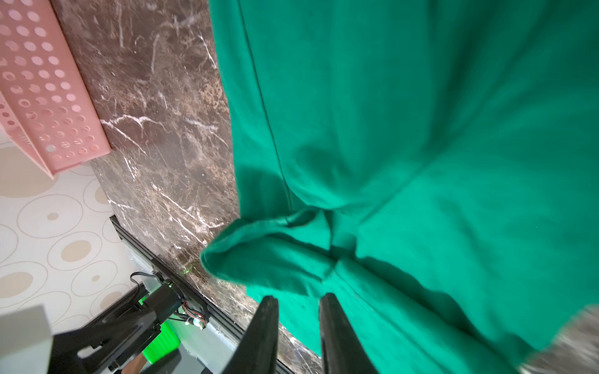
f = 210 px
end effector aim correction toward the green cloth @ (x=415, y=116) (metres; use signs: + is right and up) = (0.054, 0.071)
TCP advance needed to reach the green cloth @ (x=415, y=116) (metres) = 0.041
